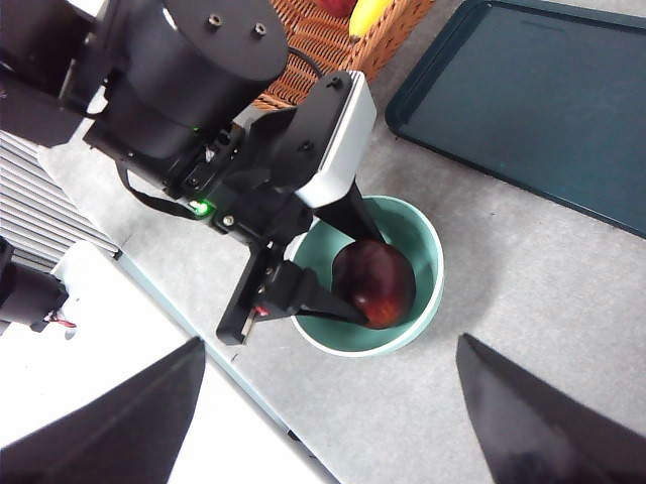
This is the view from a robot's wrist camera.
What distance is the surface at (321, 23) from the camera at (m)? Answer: 0.508 m
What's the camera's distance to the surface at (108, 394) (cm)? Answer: 9.1 cm
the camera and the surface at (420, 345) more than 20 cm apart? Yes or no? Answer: Yes
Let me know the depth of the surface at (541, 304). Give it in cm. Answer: 31.0 cm
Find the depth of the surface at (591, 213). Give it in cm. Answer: 31.4 cm
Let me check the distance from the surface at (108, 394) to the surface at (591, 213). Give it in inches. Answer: 12.6 in
